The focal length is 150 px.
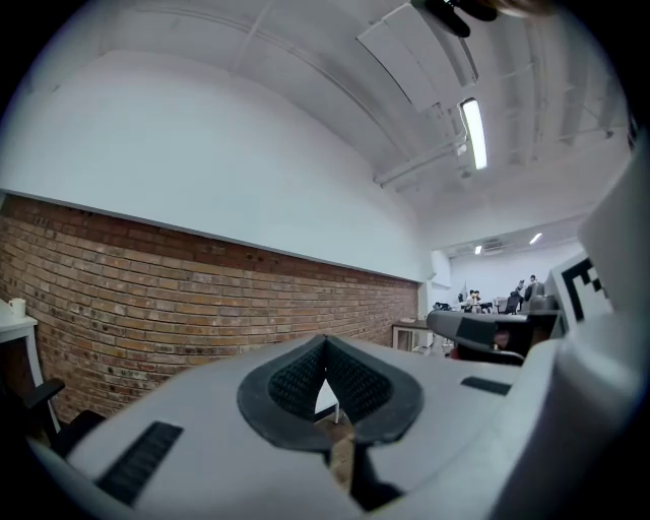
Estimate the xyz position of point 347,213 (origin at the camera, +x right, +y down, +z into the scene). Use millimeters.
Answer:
(230, -462, 1495)

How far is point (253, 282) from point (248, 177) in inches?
27.47

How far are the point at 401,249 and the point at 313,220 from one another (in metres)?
1.711

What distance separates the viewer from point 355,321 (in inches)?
59.62

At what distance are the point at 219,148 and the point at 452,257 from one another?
8057mm

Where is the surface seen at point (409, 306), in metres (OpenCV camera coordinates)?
(1.556, 0.856, 2.548)

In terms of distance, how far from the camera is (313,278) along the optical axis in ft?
4.144

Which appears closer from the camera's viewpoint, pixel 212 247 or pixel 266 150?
pixel 212 247

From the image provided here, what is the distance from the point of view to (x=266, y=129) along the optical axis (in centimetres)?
101.2

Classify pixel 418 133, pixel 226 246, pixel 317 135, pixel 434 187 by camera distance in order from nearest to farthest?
pixel 226 246 < pixel 317 135 < pixel 418 133 < pixel 434 187

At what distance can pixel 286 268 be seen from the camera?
1120 millimetres

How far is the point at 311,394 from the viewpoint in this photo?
87 mm

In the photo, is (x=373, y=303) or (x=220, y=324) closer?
(x=220, y=324)

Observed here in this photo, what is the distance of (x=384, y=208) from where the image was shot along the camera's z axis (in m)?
2.119

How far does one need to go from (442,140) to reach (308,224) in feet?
7.395

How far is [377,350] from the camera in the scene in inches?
3.34

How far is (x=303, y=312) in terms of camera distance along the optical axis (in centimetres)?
114.1

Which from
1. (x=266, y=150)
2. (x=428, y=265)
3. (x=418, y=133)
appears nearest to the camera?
(x=266, y=150)

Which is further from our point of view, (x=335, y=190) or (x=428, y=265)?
(x=428, y=265)

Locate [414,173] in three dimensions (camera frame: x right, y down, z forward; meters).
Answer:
(1.321, -1.275, 1.895)

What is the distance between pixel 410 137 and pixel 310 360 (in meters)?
2.670

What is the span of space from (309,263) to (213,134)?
1206 millimetres

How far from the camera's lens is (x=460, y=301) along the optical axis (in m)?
5.225
